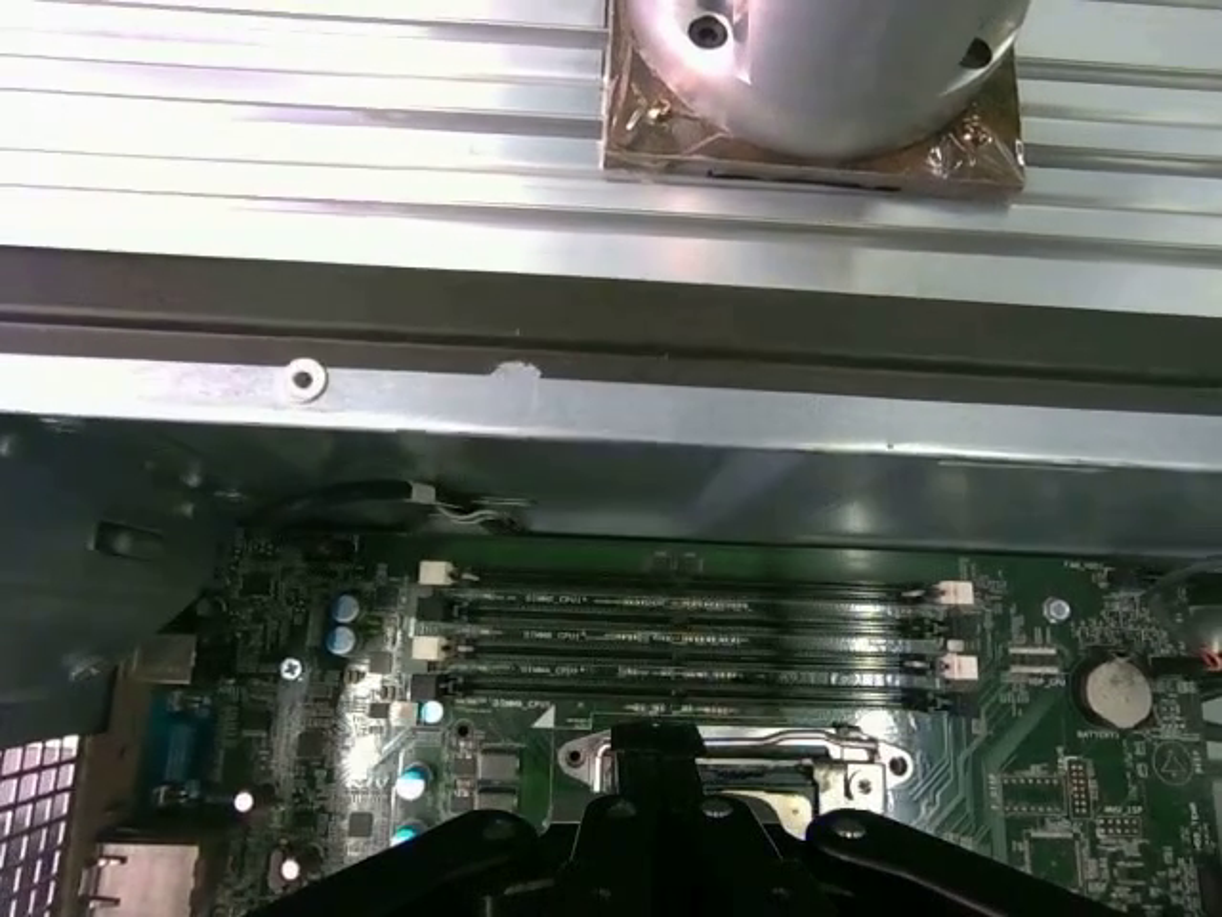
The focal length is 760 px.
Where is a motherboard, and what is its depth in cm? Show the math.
Location: (392, 686)
Endpoints: (151, 725), (1201, 723)
Size in pixels = sqrt((1201 - 151)^2 + (725 - 723)^2) = 1050 px
Actual size ≈ 30.8 cm
Depth = focal length * actual size / size in pixels = 760 * 30.8 / 1050 = 22.3 cm
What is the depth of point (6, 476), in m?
0.111
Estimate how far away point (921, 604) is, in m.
0.225
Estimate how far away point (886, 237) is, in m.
0.281
